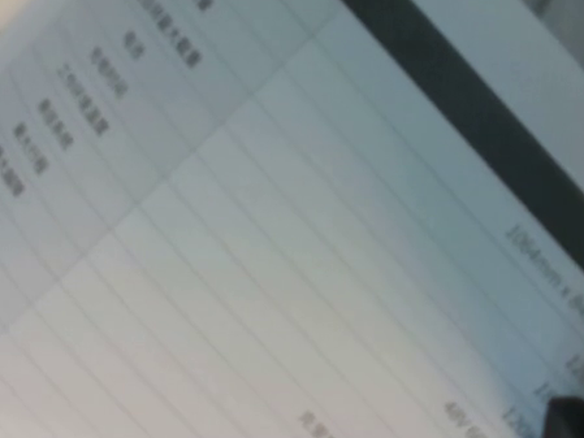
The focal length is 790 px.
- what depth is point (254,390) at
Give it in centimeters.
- 13 centimeters
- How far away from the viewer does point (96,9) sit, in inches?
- 5 inches
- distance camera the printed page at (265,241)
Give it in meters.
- 0.13 meters
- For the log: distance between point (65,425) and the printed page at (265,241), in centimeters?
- 5 centimeters
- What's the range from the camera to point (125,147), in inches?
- 5 inches
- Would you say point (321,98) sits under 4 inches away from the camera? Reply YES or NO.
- NO
